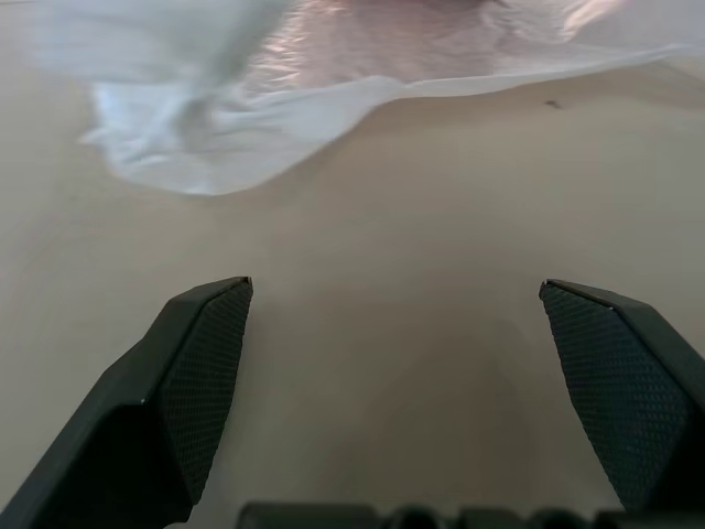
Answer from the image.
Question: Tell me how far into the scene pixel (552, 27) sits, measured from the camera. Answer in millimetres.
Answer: 160 millimetres

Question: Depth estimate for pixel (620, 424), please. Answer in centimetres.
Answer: 7.2 centimetres

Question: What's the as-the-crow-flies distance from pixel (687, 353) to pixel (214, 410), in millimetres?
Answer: 77 millimetres

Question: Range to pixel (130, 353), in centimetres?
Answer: 6.7 centimetres

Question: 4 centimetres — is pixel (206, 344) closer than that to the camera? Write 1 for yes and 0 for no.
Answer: 0

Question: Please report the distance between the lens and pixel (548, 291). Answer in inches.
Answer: 3.8 inches

